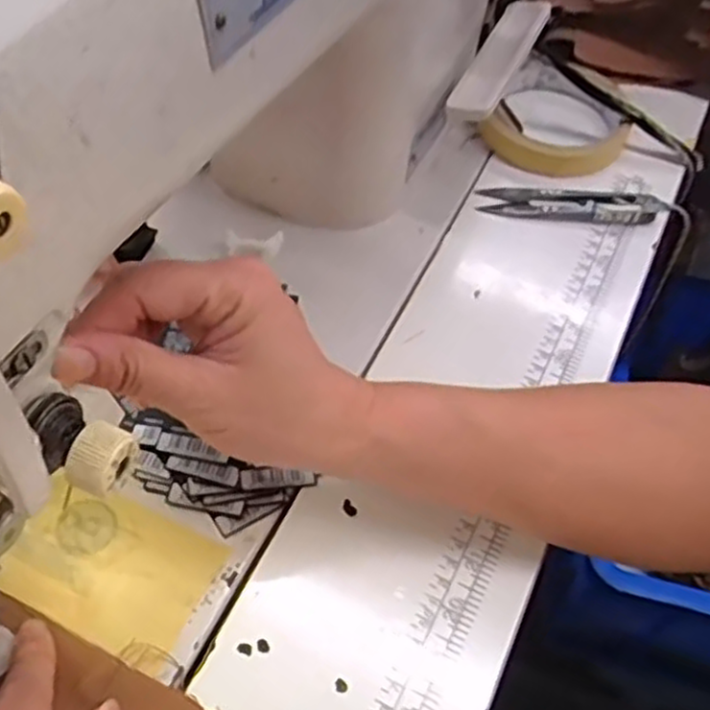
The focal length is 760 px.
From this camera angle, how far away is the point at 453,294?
0.42 metres

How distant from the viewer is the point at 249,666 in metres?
0.29

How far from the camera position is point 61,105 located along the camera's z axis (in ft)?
0.58

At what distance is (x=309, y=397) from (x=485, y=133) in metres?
0.28

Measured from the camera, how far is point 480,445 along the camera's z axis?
0.29 metres

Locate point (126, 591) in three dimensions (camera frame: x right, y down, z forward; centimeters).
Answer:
(-9.6, 9.9, 30.5)

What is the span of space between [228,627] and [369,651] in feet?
0.19

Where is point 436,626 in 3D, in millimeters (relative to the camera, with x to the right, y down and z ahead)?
(34, 114, 309)

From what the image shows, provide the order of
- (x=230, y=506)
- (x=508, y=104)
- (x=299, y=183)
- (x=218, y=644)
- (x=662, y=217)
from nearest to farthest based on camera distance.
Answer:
(x=218, y=644) → (x=230, y=506) → (x=299, y=183) → (x=662, y=217) → (x=508, y=104)

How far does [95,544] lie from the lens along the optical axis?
315 millimetres

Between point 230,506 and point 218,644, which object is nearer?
point 218,644

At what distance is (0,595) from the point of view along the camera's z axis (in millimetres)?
296

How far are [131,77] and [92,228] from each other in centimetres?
3.8

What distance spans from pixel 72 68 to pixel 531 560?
25.7cm

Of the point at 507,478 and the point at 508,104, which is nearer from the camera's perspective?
the point at 507,478

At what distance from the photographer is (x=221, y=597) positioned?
308 mm

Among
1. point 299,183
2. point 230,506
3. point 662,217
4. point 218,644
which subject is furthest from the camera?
point 662,217

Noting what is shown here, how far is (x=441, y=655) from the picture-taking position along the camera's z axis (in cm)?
30.1

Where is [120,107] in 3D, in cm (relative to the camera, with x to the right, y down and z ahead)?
(-5.8, -6.0, 19.4)

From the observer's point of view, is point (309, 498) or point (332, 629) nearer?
point (332, 629)

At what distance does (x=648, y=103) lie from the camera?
1.768 feet

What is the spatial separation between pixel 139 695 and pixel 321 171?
0.27 metres

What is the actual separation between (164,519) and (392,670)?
117mm
